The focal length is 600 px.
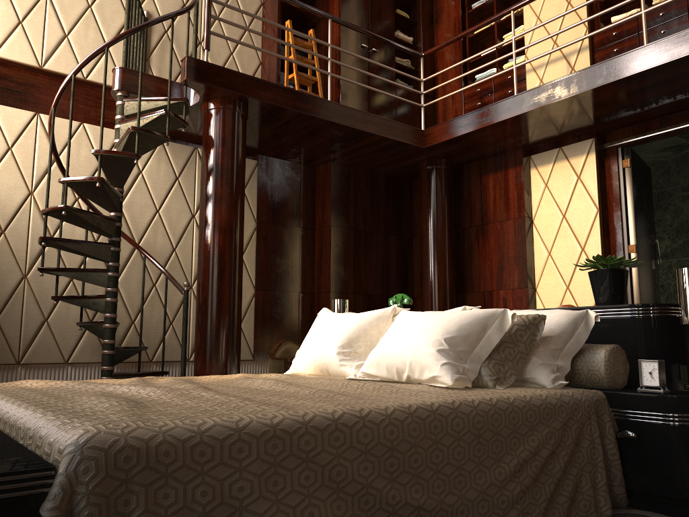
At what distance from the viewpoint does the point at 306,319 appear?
548 centimetres

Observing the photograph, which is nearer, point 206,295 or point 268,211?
point 206,295

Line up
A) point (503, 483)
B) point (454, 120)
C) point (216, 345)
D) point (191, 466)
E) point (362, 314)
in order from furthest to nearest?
point (454, 120) > point (216, 345) > point (362, 314) > point (503, 483) > point (191, 466)

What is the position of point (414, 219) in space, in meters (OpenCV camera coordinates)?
(0.72, -0.40, 6.14)

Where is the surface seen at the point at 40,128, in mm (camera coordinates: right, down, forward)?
(-2167, -922, 4246)

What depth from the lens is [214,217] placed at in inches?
159

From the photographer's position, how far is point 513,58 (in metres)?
4.56

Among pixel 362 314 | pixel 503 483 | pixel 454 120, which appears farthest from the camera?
pixel 454 120

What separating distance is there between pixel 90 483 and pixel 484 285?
4733 mm

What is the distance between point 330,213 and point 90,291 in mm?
2173

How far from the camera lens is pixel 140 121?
392cm

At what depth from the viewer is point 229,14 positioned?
5.33 metres

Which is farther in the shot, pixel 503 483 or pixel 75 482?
pixel 503 483

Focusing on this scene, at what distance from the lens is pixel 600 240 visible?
15.2 ft

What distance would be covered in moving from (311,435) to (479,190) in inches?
181

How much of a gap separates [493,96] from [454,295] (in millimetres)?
1937

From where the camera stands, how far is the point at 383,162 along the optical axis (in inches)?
221

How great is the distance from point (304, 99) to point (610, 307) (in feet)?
9.51

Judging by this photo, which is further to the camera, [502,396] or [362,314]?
[362,314]

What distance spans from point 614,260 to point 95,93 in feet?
13.1

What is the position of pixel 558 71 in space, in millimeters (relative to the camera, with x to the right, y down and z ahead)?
(1809, -1587, 5054)

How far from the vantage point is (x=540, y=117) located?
14.7ft

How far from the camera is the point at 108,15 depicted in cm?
465
